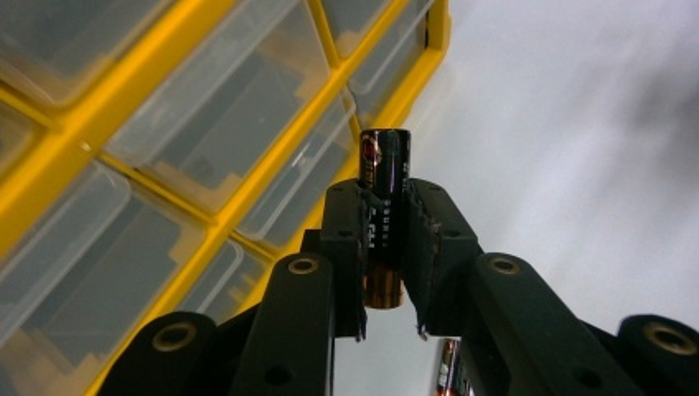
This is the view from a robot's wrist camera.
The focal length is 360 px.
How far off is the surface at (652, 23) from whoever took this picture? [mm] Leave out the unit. 330
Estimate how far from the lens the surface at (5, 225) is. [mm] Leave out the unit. 112
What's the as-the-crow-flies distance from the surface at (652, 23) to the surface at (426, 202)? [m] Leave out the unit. 0.395
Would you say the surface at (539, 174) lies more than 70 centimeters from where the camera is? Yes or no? No.
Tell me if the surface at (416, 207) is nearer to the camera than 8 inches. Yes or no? Yes.
